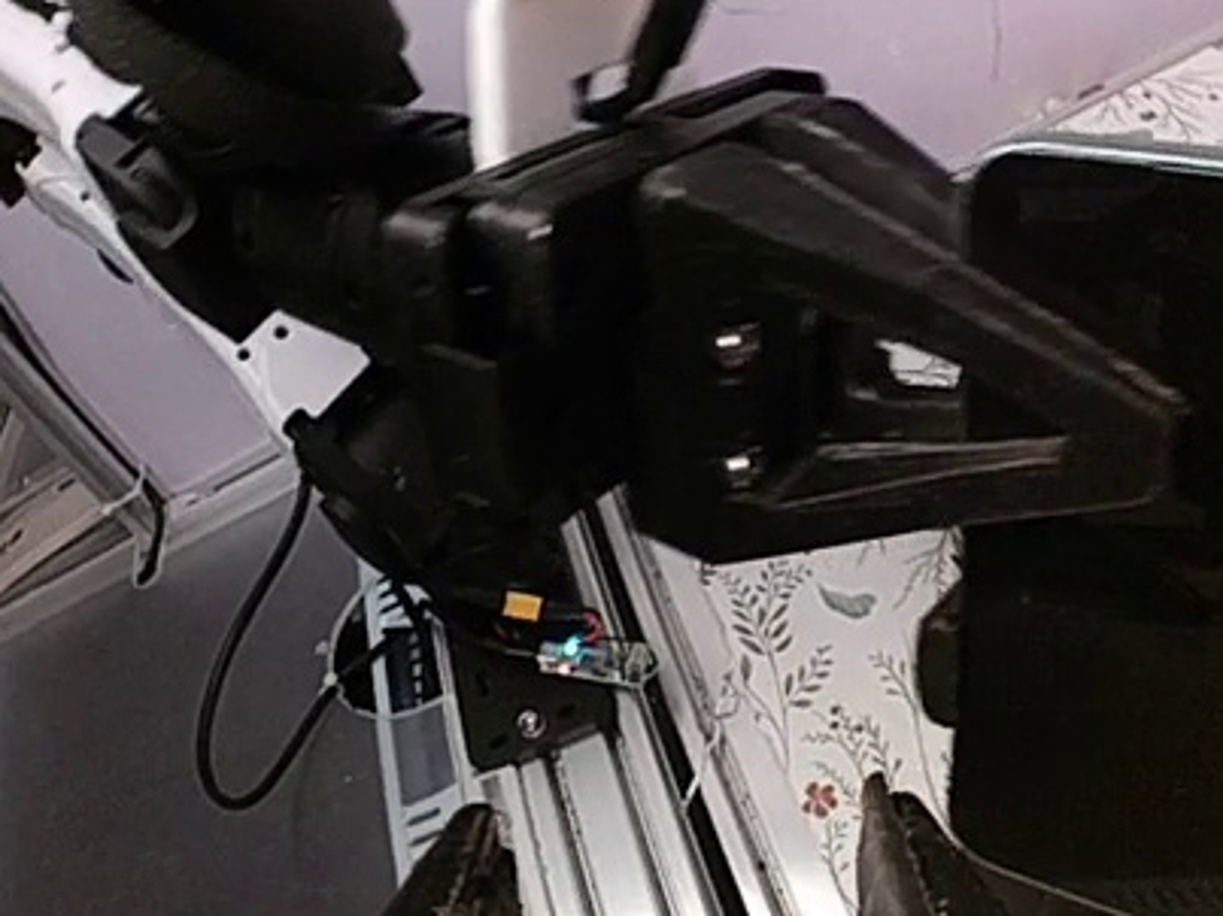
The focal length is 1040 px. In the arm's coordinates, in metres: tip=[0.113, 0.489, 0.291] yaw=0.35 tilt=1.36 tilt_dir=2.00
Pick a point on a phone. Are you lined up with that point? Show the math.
Phone: pixel (1169, 656)
Spot straight below the gripper: below the picture
Offset right in the picture ≈ 0.059 m
Offset up in the picture ≈ 0.036 m
Picture right, in the arm's axes = (cos(yaw), sin(yaw)) = (cos(0.35), sin(0.35)) = (0.939, 0.343)
Picture up, in the arm's axes = (-sin(yaw), cos(yaw)) = (-0.343, 0.939)
Move = offset right * picture right + offset up * picture up = 0.059 * (0.939, 0.343) + 0.036 * (-0.343, 0.939) = (0.043, 0.054) m
Goal = tip + move = (0.113, 0.489) + (0.043, 0.054) = (0.156, 0.543) m
Length of the move = sqrt(0.043^2 + 0.054^2) = 0.069 m
Lined up (within 0.02 m)? 0.069 >= 0.02, so no
